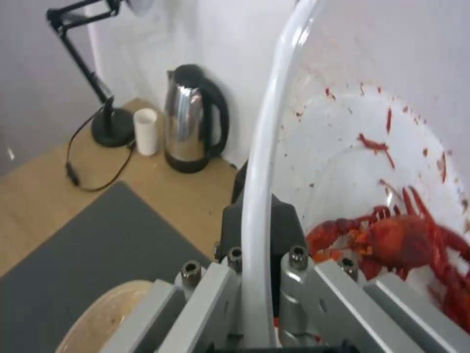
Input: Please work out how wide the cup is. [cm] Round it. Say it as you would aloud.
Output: Seven centimetres.
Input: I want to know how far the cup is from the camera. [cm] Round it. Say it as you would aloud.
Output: Seventy-three centimetres.
